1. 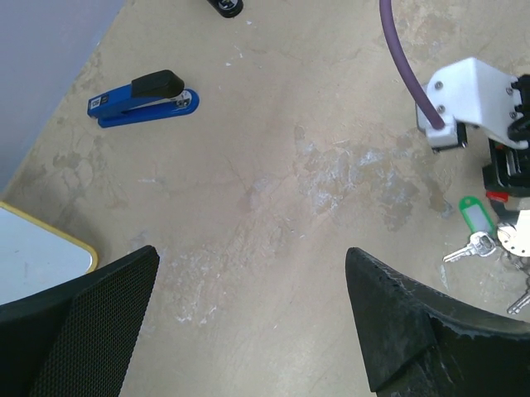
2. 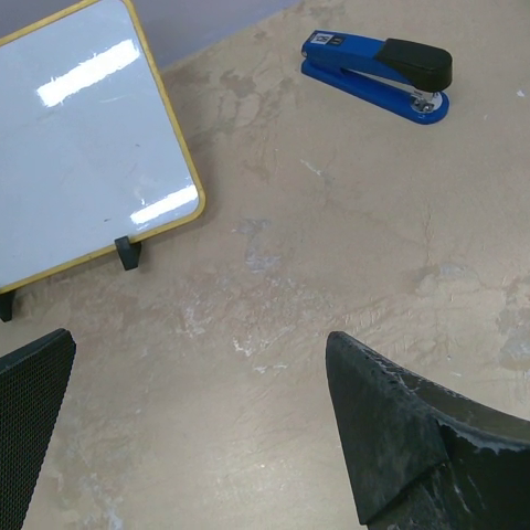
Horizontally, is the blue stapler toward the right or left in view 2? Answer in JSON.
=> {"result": "right"}
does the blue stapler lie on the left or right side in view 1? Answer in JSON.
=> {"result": "left"}
